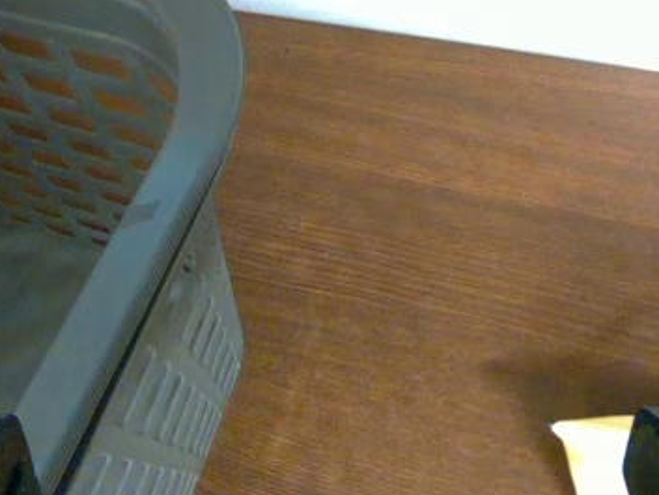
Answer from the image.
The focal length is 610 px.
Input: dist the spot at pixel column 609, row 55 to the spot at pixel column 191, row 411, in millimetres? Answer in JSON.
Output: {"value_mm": 439}
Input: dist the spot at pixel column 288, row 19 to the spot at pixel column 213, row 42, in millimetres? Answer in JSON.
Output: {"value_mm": 417}
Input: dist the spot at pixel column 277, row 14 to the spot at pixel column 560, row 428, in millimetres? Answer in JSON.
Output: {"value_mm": 434}
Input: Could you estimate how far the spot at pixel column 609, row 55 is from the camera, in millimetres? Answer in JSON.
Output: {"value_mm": 506}
